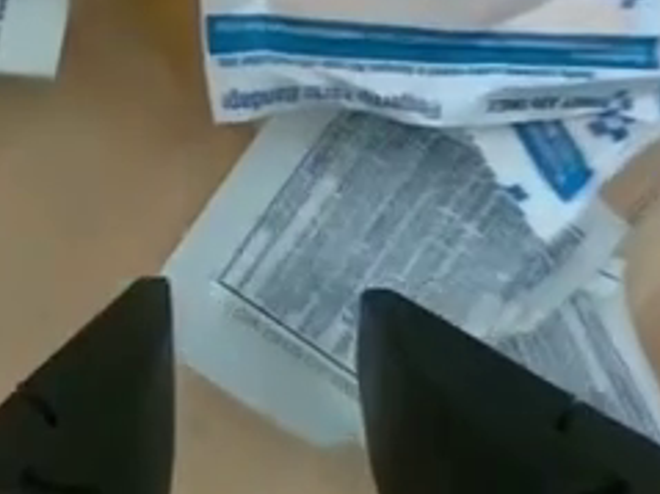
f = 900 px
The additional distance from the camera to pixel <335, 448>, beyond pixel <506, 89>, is 2.3 centimeters.
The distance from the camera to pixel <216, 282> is 12.2 centimeters.
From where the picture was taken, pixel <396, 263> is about 12.6 centimeters away.
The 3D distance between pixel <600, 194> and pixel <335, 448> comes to 5.2 centimeters.
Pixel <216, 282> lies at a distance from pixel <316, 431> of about 2.7 centimeters.
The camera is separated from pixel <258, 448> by 13.2 centimeters.
